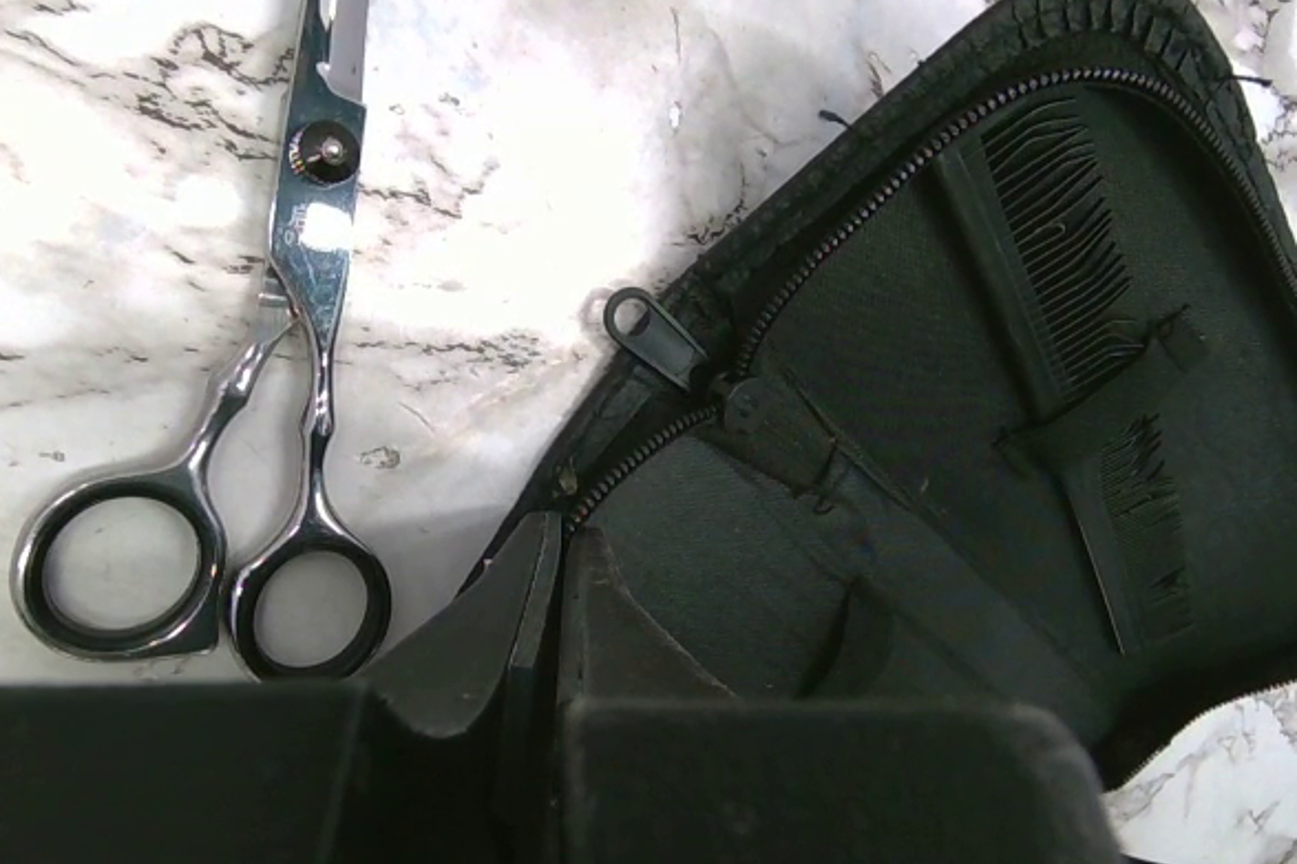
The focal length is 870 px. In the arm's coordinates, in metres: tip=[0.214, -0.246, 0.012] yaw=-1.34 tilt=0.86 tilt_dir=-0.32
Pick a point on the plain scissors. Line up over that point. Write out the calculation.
Plain scissors: at (312, 208)
Going straight down, the gripper lands at: (540, 539)
Error right in the picture ≈ -0.038 m
Error up in the picture ≈ 0.055 m
Picture right, in the arm's axes = (cos(yaw), sin(yaw)) = (cos(-1.34), sin(-1.34)) = (0.229, -0.973)
Picture up, in the arm's axes = (-sin(yaw), cos(yaw)) = (0.973, 0.229)
Move = error right × picture right + error up × picture up = -0.038 × (0.229, -0.973) + 0.055 × (0.973, 0.229) = (0.045, 0.050) m
Target = tip + move = (0.214, -0.246) + (0.045, 0.050) = (0.259, -0.196) m
Distance to move = √(0.045² + 0.050²) = 0.067 m
Already lined up (within 0.02 m)? 0.067 ≥ 0.02, so no
